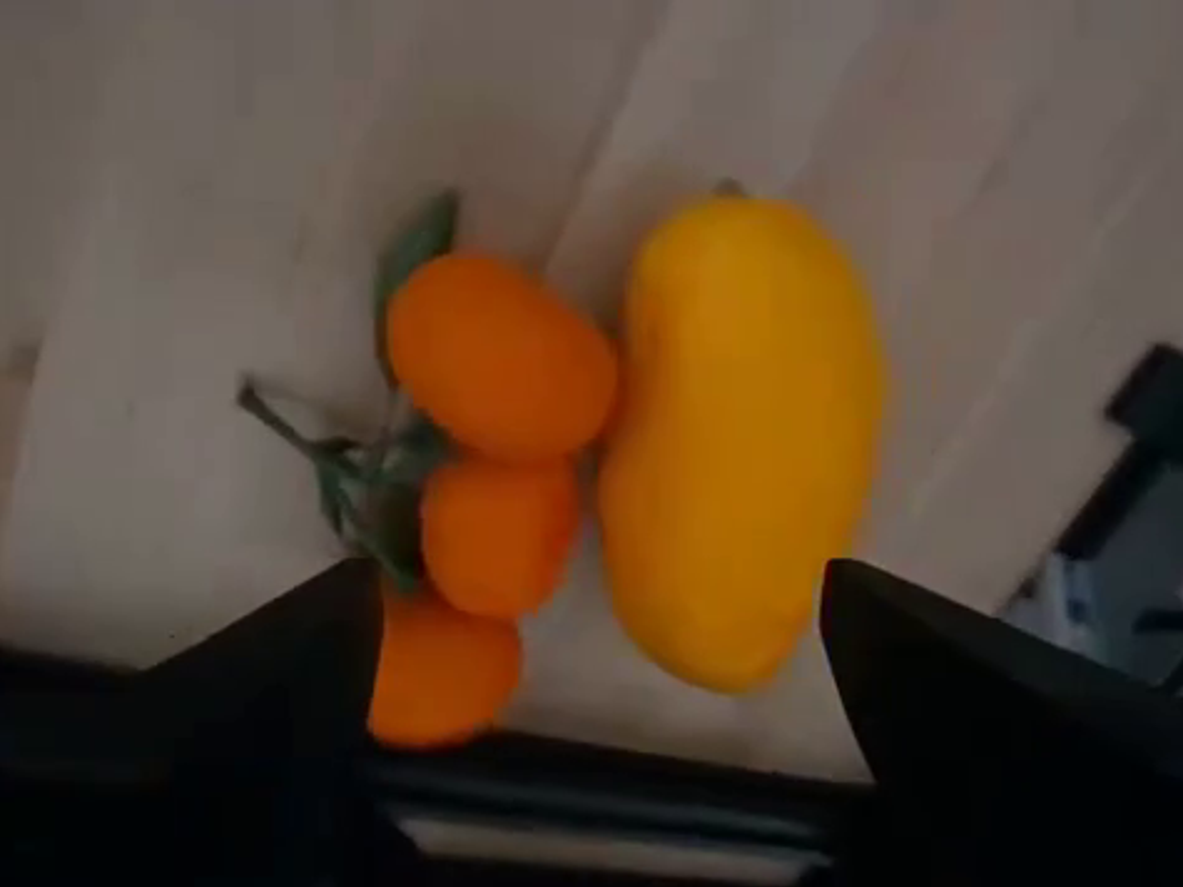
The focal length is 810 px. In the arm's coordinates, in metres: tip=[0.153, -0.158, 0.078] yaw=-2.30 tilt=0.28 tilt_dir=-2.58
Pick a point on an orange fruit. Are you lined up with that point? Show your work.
Orange fruit: pixel (501, 360)
Where the gripper would land: (520, 448)
Gap right in the picture: about -0.003 m
Gap up in the picture: about 0.016 m
Picture right, in the arm's axes = (cos(yaw), sin(yaw)) = (cos(-2.30), sin(-2.30)) = (-0.666, -0.746)
Picture up, in the arm's axes = (-sin(yaw), cos(yaw)) = (0.746, -0.666)
Move = gap right * picture right + gap up * picture up = -0.003 * (-0.666, -0.746) + 0.016 * (0.746, -0.666) = (0.014, -0.008) m
New position = tip + move = (0.153, -0.158) + (0.014, -0.008) = (0.167, -0.166) m
Length of the move = sqrt(0.014^2 + (-0.008)^2) = 0.016 m
Lined up (within 0.02 m)? 0.016 < 0.02, so yes
